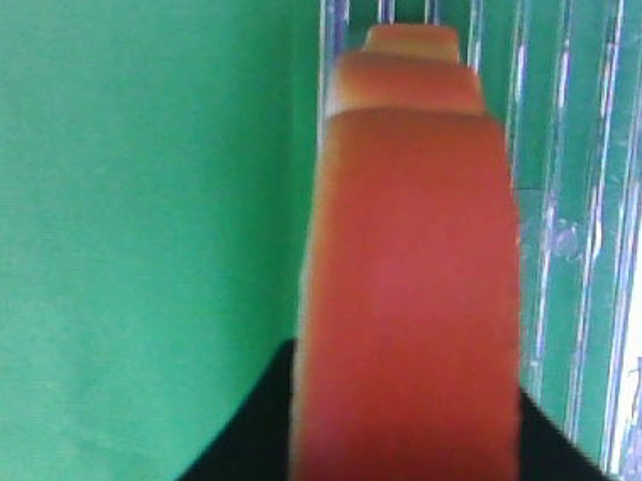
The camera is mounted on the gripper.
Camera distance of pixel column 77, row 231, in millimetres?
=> I'd estimate 202 millimeters.
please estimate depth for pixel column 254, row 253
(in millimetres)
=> It's 206 millimeters away.
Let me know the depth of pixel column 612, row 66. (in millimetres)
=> Roughly 199 millimeters.
